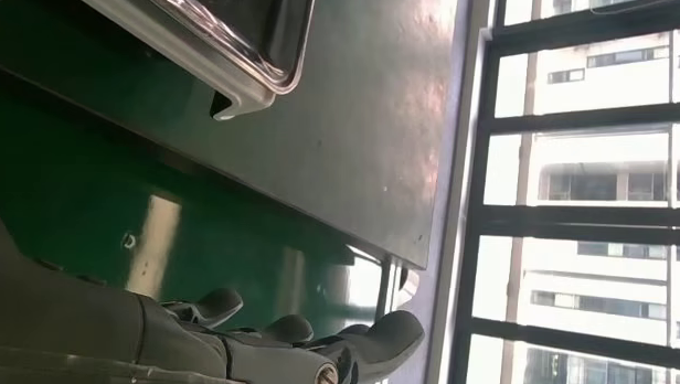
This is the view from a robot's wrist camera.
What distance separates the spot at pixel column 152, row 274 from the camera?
I'd say 29.8 centimetres.
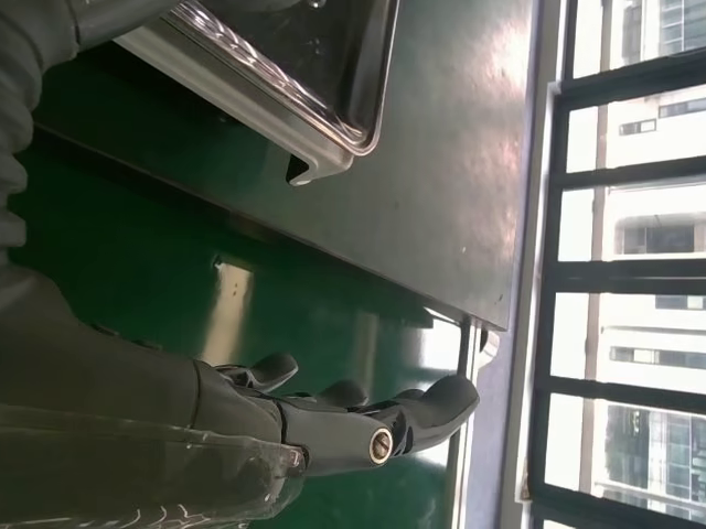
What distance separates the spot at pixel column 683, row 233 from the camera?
I'd say 241.2 centimetres.
